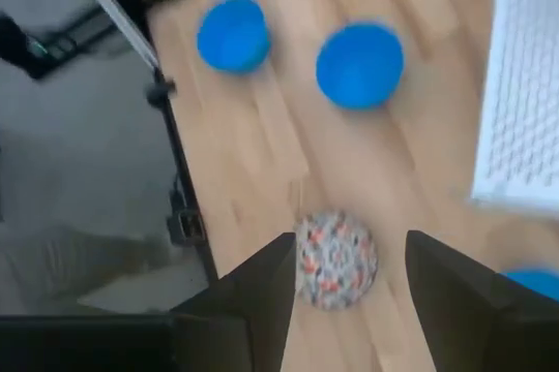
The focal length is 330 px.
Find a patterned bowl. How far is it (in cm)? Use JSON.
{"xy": [337, 254], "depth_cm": 40.3}
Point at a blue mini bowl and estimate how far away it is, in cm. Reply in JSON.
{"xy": [545, 280], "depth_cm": 36.4}
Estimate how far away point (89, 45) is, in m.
0.64
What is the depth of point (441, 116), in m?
0.45
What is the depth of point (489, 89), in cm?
30.9
